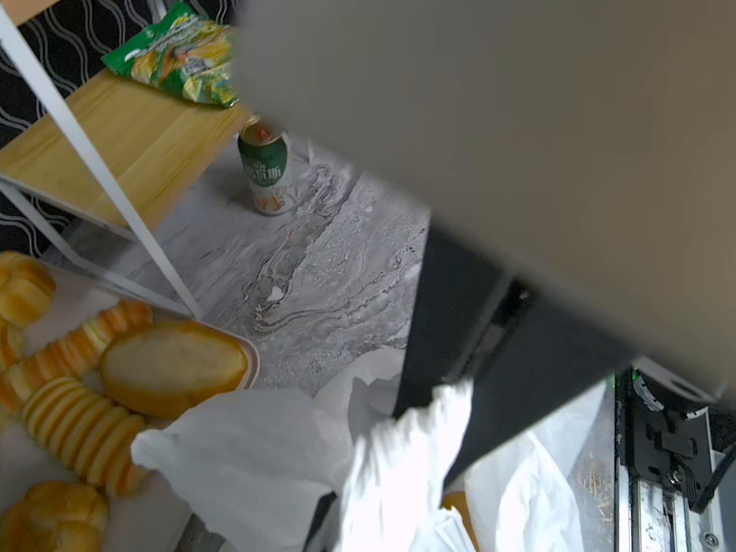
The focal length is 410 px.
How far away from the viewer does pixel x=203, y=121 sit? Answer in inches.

16.7 in.

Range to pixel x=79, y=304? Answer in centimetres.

Approximately 48.4 cm.

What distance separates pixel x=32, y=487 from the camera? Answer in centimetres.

34.7 cm, roughly.

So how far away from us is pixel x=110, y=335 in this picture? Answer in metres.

The camera is 0.438 m from pixel x=110, y=335.

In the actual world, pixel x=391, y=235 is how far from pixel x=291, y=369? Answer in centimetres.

Close to 21.8 cm.

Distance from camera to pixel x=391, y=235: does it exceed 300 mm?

yes

